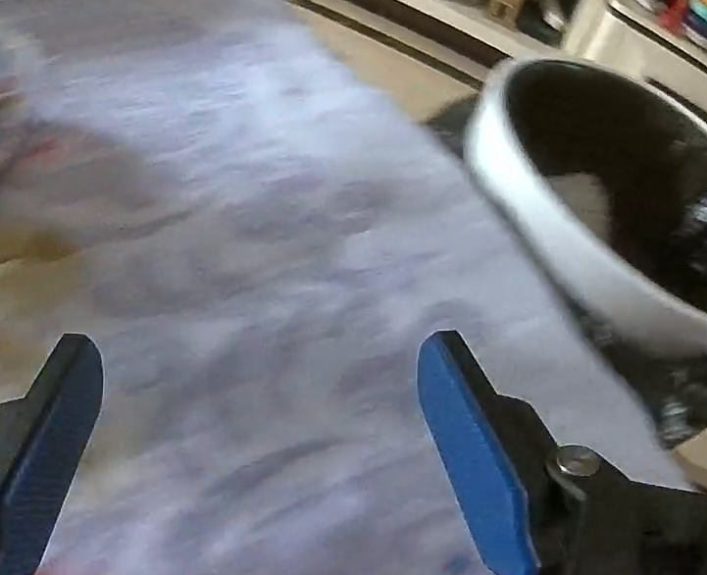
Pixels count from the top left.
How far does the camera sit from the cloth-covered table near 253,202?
Around 20.5 cm
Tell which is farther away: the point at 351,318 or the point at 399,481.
The point at 351,318
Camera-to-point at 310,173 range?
Around 22.1 cm
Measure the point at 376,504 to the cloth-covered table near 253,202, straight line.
Around 10.7 cm
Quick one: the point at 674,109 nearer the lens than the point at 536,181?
No
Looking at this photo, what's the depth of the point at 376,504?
Around 15.9 cm
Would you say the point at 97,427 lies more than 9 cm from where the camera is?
Yes
